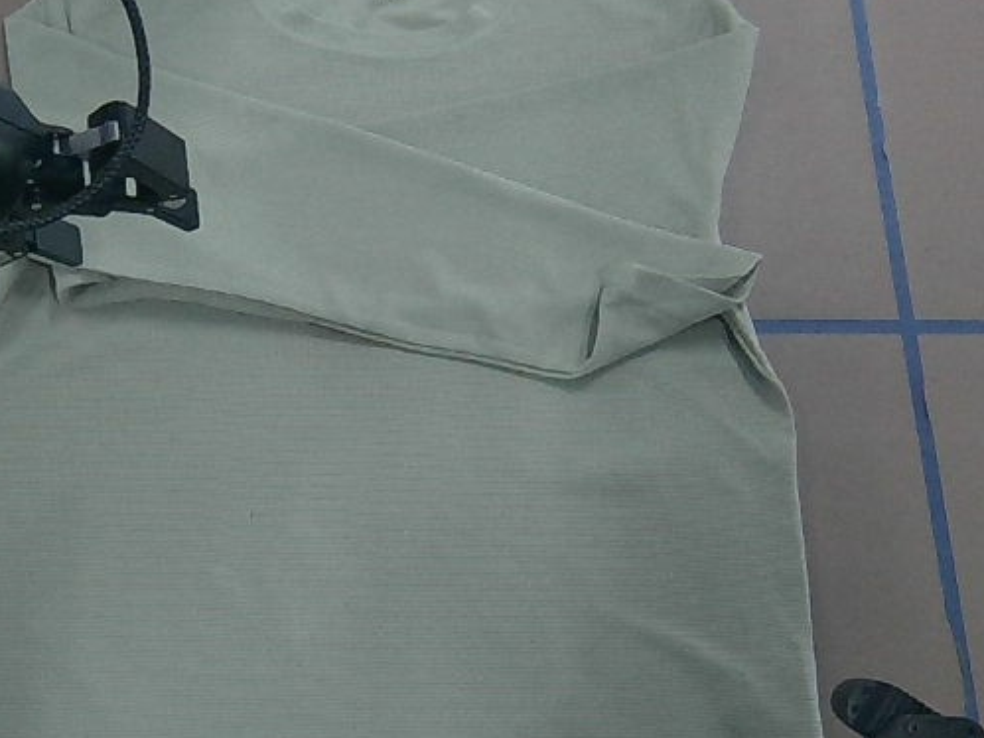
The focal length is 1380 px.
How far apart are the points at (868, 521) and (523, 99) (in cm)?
36.7
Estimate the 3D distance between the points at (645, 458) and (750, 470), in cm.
6.6
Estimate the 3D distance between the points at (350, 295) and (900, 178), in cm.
38.7
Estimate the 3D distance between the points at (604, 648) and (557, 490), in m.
0.102
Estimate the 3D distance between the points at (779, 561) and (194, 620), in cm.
35.6
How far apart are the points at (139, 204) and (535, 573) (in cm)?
34.0
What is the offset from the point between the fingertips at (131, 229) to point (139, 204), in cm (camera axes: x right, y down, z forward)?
1.4, 0.1, -6.9
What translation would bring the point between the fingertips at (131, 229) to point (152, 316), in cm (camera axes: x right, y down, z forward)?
-1.1, 2.3, 17.5
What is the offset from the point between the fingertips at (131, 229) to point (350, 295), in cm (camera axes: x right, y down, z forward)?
11.7, 0.9, 17.5
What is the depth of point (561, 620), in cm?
82.7
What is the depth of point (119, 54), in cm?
97.0
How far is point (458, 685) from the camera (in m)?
0.816
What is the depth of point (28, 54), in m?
0.970
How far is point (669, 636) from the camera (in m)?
0.825
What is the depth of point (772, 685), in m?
0.809
